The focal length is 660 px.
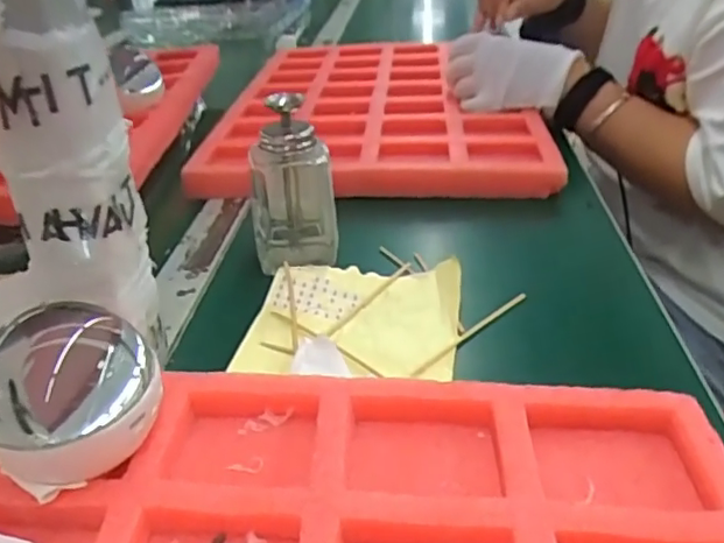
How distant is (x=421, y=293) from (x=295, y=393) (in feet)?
0.496

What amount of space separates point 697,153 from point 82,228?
54.0 cm

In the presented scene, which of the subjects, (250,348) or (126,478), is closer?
(126,478)

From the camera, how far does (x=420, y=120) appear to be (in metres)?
0.707

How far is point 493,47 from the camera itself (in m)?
0.702

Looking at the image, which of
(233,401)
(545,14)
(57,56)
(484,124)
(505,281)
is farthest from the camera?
(545,14)

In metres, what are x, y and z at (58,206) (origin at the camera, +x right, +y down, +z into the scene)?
(-0.140, -0.030, 0.299)

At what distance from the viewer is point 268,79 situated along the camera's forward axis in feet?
2.834

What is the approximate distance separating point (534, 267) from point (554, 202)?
0.187 ft

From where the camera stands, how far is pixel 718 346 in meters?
0.718

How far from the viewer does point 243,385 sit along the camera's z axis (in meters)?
0.321

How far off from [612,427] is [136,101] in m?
0.570

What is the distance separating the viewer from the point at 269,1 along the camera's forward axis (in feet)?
4.148

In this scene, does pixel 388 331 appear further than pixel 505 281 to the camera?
No

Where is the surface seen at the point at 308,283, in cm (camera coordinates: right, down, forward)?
(-3.6, 0.8, 43.9)

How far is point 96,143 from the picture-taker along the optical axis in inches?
11.53

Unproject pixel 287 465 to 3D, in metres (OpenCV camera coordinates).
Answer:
(-0.032, 0.084, 0.286)

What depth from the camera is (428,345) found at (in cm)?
39.7

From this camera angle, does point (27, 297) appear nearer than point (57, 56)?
No

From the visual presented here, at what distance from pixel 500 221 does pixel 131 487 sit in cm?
38.8

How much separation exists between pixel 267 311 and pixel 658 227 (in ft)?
1.643

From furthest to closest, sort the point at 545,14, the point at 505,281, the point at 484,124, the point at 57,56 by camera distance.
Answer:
the point at 545,14 > the point at 484,124 > the point at 505,281 > the point at 57,56

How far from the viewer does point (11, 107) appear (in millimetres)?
274
